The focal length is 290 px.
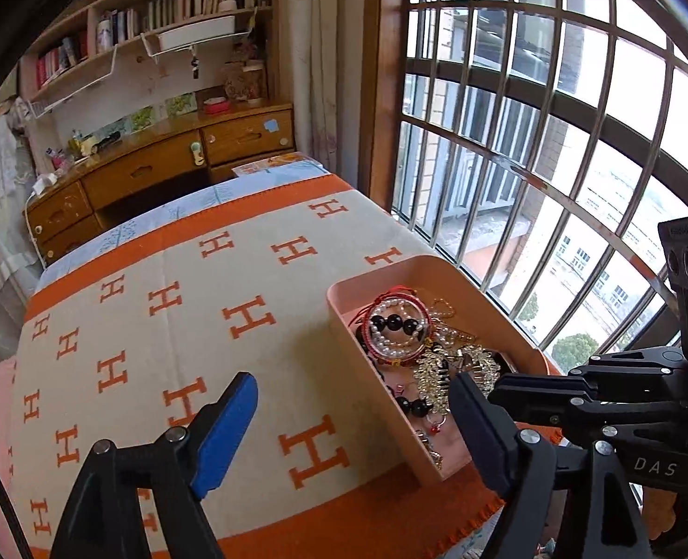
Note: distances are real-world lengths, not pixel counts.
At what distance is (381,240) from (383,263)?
0.155 feet

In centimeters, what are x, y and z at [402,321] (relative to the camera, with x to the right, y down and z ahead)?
(5.5, 3.9, 26.5)

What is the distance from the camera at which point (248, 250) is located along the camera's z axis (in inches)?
14.03

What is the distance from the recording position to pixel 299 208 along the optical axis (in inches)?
16.94

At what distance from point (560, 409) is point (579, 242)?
0.510 metres

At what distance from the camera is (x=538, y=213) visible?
1.640 ft

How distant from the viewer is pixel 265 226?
396 millimetres

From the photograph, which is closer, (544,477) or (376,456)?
(544,477)

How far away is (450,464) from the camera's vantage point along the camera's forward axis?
0.556 feet

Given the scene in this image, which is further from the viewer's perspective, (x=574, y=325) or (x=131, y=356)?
(x=574, y=325)

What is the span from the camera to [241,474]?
16.7cm

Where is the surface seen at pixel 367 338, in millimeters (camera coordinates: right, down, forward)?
(20, 49, 234)

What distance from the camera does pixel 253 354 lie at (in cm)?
24.6

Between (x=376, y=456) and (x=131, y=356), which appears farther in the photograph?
(x=131, y=356)

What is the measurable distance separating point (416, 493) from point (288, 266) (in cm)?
26.9

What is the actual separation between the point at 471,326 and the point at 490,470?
213 millimetres

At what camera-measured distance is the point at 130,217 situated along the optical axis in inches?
35.39
